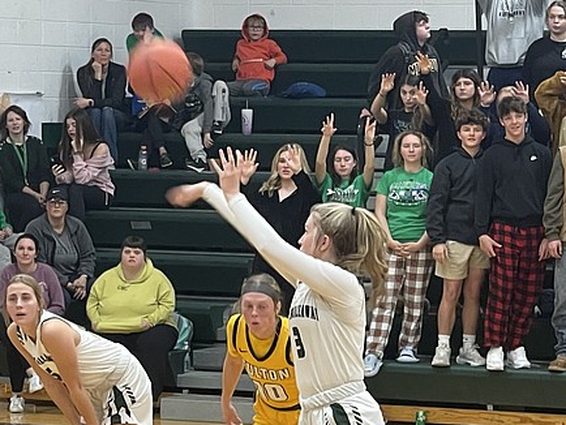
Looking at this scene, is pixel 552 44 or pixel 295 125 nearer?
pixel 552 44

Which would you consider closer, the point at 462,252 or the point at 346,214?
the point at 346,214

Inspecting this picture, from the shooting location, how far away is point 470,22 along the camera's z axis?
15.9 metres

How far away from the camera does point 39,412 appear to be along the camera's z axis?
40.3 ft

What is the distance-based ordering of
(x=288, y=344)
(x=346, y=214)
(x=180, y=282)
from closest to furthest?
(x=346, y=214) < (x=288, y=344) < (x=180, y=282)

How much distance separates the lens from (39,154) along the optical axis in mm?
14077

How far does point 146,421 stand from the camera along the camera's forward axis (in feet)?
23.5

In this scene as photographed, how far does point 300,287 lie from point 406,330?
20.9ft

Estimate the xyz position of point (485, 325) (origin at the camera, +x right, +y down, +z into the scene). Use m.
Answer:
(1.43, 0.79, 11.39)

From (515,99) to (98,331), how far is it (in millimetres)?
3498

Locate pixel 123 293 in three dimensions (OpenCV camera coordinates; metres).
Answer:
(-1.19, 0.61, 12.01)

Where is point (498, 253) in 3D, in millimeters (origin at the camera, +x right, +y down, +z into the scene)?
(1506, 287, 11301)

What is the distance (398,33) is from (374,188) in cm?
198

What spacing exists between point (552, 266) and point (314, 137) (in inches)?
122

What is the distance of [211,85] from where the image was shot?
1492 centimetres

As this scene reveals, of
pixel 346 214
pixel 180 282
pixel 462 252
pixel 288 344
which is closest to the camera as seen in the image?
pixel 346 214

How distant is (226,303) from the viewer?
515 inches

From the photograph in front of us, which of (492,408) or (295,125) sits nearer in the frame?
(492,408)

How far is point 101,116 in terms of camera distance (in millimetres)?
14703

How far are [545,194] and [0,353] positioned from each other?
4519mm

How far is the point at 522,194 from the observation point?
11297 millimetres

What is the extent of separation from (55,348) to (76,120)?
7.47 meters

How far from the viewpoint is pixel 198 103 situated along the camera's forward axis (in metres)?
14.8
